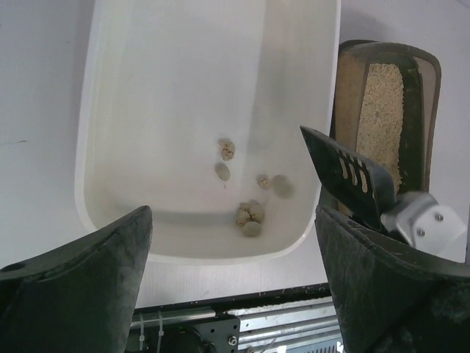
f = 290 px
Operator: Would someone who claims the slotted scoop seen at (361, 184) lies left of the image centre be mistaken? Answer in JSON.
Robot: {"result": "yes"}
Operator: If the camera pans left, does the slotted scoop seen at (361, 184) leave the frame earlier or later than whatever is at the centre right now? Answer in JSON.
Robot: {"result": "earlier"}
